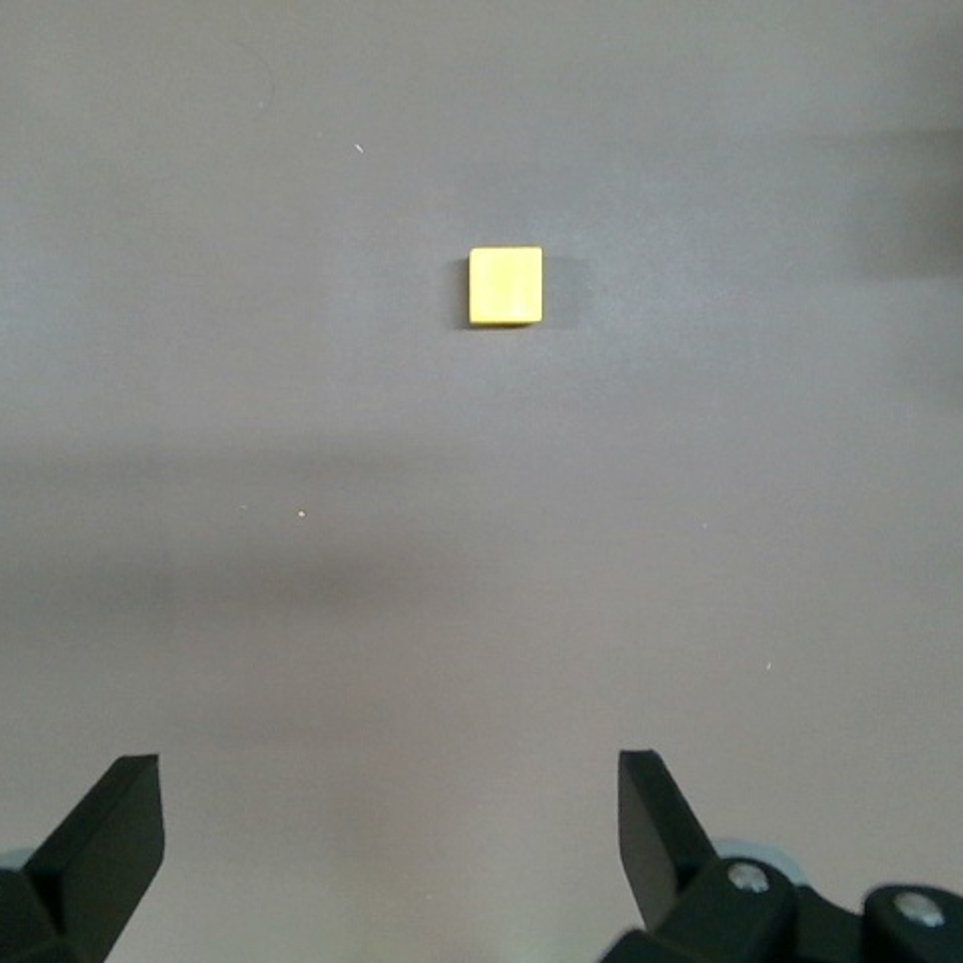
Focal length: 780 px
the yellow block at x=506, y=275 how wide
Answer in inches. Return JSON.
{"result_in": 2.0}
